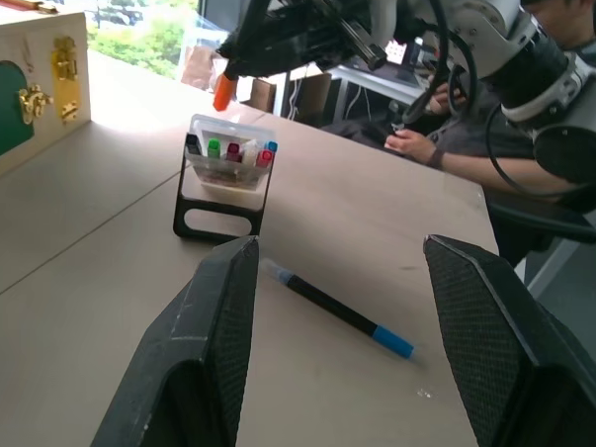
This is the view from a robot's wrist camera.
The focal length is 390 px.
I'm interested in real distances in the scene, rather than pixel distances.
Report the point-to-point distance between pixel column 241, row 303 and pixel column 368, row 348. Best guess: 8.9 inches.
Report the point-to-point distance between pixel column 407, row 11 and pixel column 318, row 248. Best guess: 8.3 inches.
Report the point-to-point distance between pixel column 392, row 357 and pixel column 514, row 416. Best guess: 9.0 inches.
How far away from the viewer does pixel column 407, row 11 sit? Looks like 10.6 inches.
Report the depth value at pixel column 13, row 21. Estimated at 13.0 inches.
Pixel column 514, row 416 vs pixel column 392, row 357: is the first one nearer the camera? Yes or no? yes
